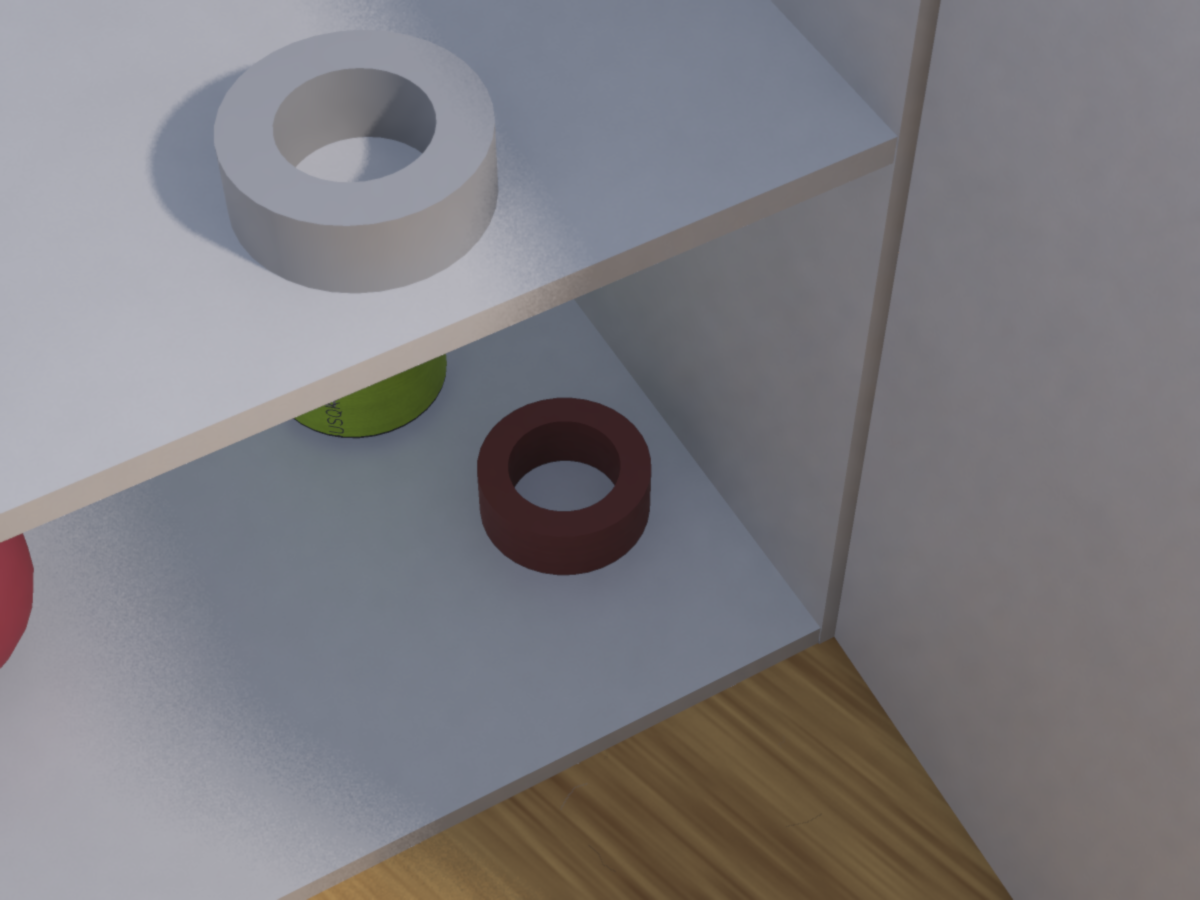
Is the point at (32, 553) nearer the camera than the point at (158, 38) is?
no
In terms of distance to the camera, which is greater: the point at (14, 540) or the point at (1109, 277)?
the point at (14, 540)
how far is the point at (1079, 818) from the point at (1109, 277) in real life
0.154 metres
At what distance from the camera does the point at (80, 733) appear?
0.565 metres
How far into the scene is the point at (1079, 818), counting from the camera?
0.487 metres
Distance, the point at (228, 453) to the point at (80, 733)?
0.099 metres
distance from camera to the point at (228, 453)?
0.623 metres
